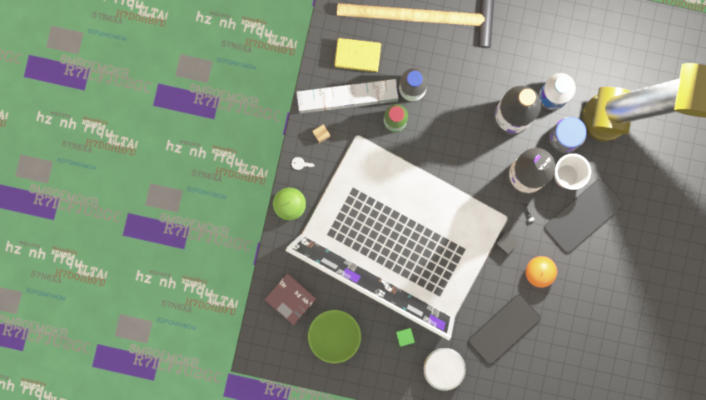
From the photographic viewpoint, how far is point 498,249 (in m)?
3.362

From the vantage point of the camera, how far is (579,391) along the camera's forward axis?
10.961ft

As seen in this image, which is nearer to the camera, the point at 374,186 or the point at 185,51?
the point at 374,186

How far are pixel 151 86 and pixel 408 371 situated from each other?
120.1 centimetres

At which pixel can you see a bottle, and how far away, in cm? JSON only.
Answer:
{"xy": [395, 117], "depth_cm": 326.7}

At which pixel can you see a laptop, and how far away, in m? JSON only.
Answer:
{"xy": [400, 236], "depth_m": 3.352}

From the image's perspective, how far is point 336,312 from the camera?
10.903ft

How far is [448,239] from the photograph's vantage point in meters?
3.351

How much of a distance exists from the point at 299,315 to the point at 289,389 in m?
0.808

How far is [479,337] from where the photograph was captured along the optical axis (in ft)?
10.961

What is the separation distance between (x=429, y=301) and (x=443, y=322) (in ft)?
0.420

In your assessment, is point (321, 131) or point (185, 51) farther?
point (185, 51)

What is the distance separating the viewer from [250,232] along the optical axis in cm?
412.6

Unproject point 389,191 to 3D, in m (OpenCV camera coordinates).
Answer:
(0.074, -0.018, 3.359)

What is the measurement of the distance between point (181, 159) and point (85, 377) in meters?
0.595

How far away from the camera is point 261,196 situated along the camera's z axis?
4132mm

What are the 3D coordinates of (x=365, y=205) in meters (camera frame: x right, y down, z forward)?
(0.025, 0.011, 3.356)

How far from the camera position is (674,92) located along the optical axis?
9.504 feet
